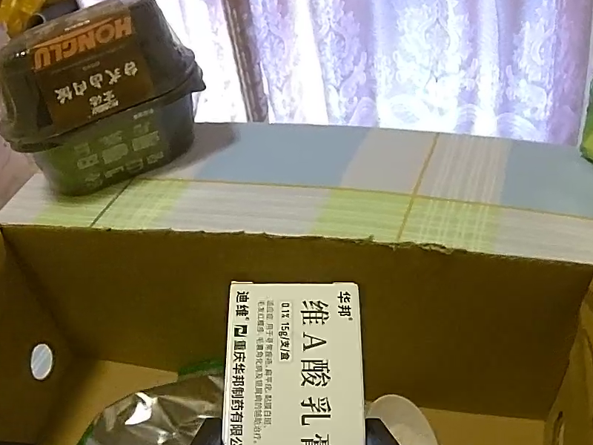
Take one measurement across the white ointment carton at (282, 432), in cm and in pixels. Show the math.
Physical span ≈ 3.2 cm
Edges: (222, 435), (364, 430)
Span in the image = sqrt((364 - 222)^2 + (435 - 430)^2) = 142 px
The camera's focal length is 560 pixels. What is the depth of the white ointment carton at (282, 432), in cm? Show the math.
Distance = focal length * physical span / span in the image = 560 * 3.2 / 142 = 12.6 cm
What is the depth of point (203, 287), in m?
0.327
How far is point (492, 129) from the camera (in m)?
1.464
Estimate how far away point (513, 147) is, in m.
0.566
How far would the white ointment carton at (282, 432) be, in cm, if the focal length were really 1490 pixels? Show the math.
Distance = focal length * physical span / span in the image = 1490 * 3.2 / 142 = 33.6 cm
